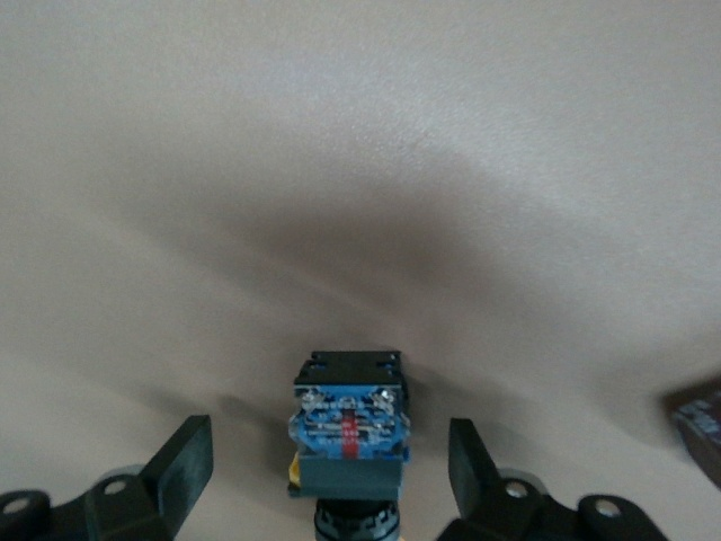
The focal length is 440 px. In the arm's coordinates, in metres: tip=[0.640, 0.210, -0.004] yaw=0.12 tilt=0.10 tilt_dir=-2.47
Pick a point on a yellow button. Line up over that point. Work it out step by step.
Yellow button: pixel (348, 433)
Spot straight below the gripper: (334, 431)
Offset right in the picture ~ 0.009 m
Offset up in the picture ~ 0.017 m
Picture right, in the arm's axes = (cos(yaw), sin(yaw)) = (cos(0.12), sin(0.12)) = (0.993, 0.120)
Picture up, in the arm's axes = (-sin(yaw), cos(yaw)) = (-0.120, 0.993)
Move = offset right * picture right + offset up * picture up = 0.009 * (0.993, 0.120) + 0.017 * (-0.120, 0.993) = (0.007, 0.018) m
New position = tip + move = (0.640, 0.210) + (0.007, 0.018) = (0.647, 0.228) m
Length of the move = sqrt(0.007**2 + 0.018**2) = 0.019 m
Lined up before the move (within 0.02 m)? 0.019 < 0.02, so yes
